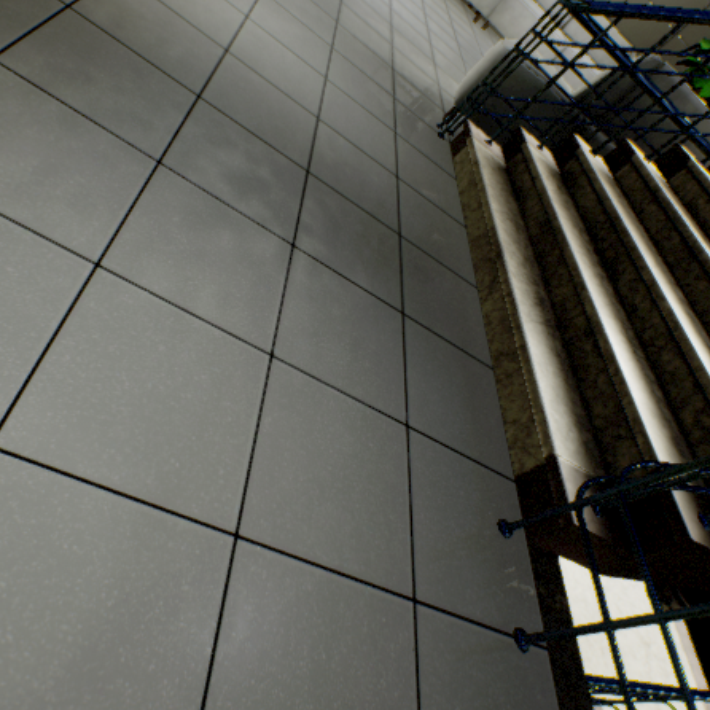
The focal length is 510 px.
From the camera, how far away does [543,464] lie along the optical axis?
1795 mm

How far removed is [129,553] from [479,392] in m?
1.43

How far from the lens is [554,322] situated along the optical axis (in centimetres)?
239

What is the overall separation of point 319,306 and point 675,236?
222cm

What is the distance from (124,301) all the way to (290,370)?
0.47 meters

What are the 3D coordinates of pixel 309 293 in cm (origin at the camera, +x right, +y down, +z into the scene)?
(-15, -20, 164)

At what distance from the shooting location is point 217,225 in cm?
152

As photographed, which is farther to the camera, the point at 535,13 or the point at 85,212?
the point at 535,13

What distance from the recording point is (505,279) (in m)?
2.33

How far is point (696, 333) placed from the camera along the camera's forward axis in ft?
7.76

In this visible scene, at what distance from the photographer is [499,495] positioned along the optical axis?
1.74 m

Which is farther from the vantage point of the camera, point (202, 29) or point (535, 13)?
point (535, 13)

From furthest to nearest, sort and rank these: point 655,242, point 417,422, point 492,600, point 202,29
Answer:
point 655,242, point 202,29, point 417,422, point 492,600

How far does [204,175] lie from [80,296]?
0.70m

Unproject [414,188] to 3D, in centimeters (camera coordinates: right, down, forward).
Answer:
(30, -88, 267)

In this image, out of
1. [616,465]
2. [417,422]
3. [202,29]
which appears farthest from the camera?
[202,29]

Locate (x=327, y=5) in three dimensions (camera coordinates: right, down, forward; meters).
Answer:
(-0.20, -2.43, 3.43)

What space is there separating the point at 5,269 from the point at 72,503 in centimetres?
52

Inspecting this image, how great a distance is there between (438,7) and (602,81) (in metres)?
3.89

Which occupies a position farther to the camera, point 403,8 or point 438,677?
point 403,8

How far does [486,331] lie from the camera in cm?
232

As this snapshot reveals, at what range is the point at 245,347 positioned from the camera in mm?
1342

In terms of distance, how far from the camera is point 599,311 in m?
2.28
